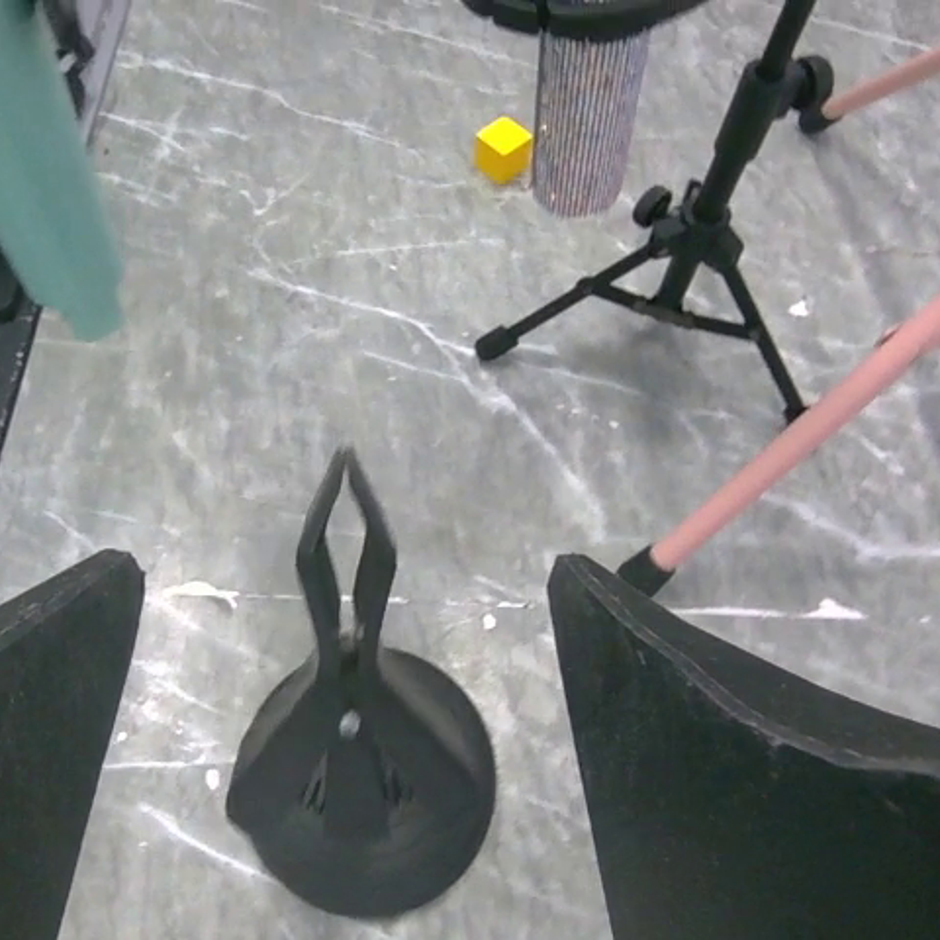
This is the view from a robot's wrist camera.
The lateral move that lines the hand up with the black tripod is 16 cm to the right.
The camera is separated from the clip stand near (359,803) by 17 cm.
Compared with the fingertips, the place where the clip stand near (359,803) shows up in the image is lower.
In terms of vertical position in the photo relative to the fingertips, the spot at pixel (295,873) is further down.
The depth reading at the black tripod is 32 cm.
